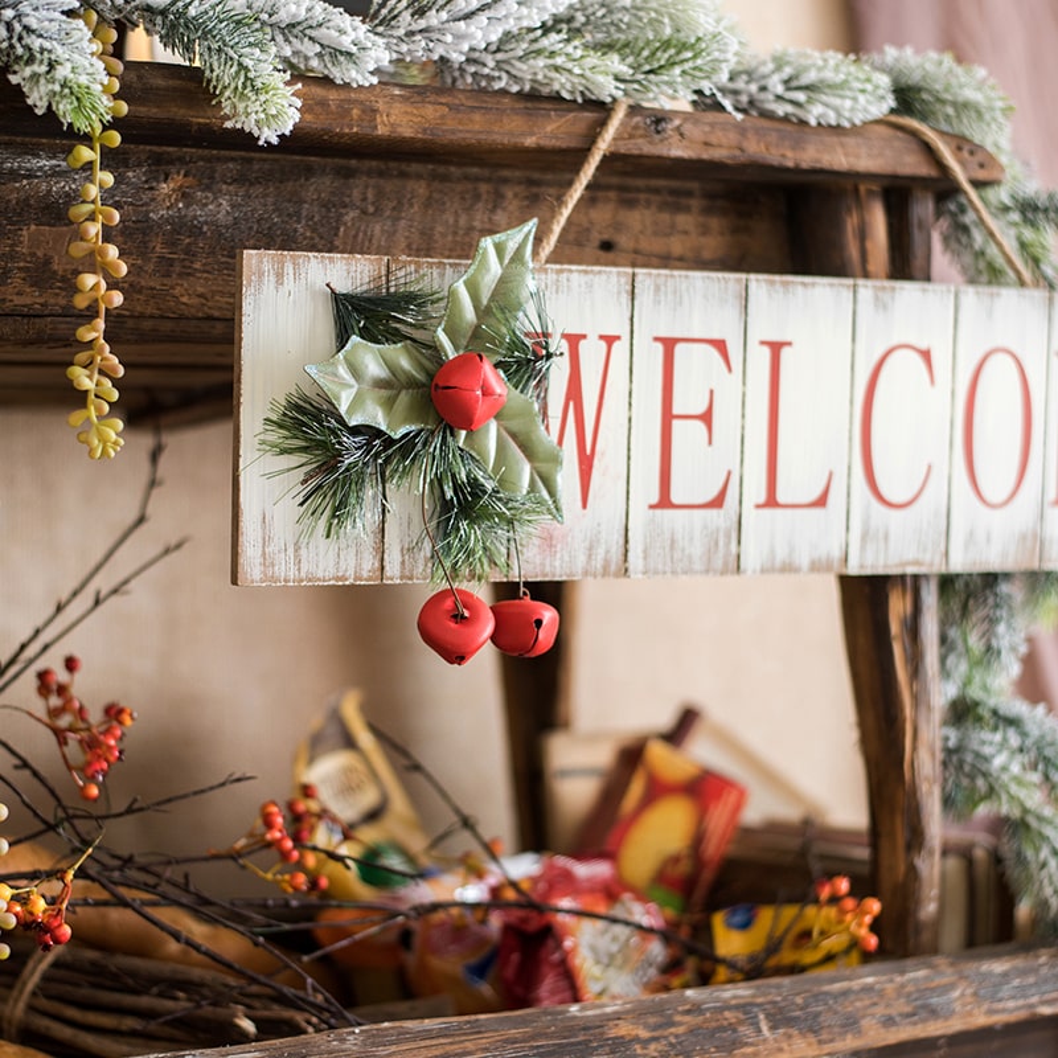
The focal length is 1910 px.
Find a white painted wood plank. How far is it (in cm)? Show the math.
Pixel: (267, 378)
Opposite edges: (288, 254), (288, 582)
Apparent size = 582 - 254 = 328 px
Physical size: about 14.6 cm
Depth = focal length * physical size / apparent size = 1910 * 14.6 / 328 = 85.0 cm
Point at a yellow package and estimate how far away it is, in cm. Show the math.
Pixel: (360, 807)
Opposite edges: (331, 706), (386, 892)
Apparent size = sqrt((386 - 331)^2 + (892 - 706)^2) = 194 px
Physical size: about 12.6 cm
Depth = focal length * physical size / apparent size = 1910 * 12.6 / 194 = 124.1 cm
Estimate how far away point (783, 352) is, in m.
0.941
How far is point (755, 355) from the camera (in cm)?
93.6
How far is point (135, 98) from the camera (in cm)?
84.4
